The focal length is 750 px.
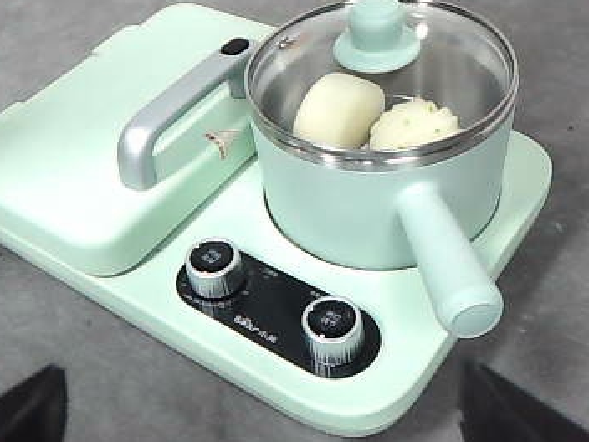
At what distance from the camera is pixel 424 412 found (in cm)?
44.5

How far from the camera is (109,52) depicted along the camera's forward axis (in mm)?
590

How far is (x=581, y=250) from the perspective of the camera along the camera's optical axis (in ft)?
1.703

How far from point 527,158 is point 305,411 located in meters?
0.233

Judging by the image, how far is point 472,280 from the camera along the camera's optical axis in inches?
14.17

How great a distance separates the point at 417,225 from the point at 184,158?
0.169 metres

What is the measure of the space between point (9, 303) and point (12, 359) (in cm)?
4.9

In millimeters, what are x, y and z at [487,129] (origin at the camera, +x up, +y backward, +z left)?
(49, -408, -103)

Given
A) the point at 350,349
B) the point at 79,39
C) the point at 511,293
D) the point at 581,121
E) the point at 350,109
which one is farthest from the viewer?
the point at 79,39

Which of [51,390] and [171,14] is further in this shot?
[171,14]

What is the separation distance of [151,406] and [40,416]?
0.369 m

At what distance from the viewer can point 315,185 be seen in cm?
41.7

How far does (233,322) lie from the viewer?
17.01 inches

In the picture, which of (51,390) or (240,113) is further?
(240,113)

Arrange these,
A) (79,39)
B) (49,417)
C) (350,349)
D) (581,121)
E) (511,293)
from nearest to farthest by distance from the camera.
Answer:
(49,417)
(350,349)
(511,293)
(581,121)
(79,39)

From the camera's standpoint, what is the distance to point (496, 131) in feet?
1.366

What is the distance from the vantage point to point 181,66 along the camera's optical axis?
1.849 feet

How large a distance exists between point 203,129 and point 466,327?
0.227 meters

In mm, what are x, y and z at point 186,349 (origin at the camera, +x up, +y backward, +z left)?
(-76, -444, 64)

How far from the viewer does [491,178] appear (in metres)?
0.441

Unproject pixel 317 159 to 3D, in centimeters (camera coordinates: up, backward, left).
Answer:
(3.3, -40.3, -1.2)

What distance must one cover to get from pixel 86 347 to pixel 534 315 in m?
0.291

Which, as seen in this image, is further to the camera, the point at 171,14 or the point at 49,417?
the point at 171,14
